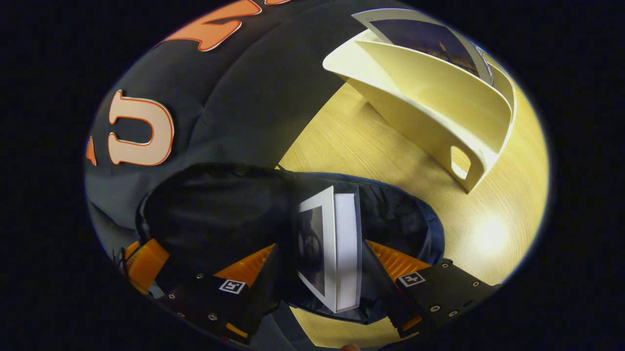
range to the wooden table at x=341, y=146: 346 millimetres
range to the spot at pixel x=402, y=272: 76 millimetres
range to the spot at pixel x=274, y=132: 405 millimetres
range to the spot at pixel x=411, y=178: 216 millimetres
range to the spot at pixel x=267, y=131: 395 millimetres
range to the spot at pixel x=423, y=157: 207 millimetres
